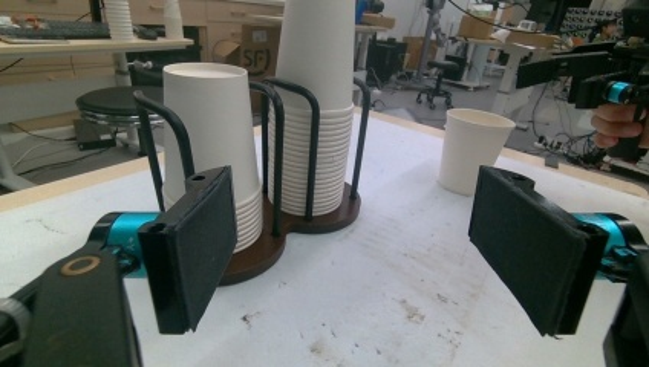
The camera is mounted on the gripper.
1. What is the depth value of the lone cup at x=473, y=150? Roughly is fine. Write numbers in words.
three hundred seventy-four millimetres
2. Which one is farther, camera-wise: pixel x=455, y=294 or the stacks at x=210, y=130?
pixel x=455, y=294
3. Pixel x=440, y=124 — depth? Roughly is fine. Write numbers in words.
two thousand eight hundred eighty-one millimetres
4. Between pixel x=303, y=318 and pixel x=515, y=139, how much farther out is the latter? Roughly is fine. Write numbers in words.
two thousand five hundred four millimetres
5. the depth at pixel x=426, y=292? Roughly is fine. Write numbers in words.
two hundred fifty-three millimetres
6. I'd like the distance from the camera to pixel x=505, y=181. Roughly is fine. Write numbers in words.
eighty-seven millimetres
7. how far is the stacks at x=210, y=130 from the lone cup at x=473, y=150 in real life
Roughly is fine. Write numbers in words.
two hundred ninety-one millimetres
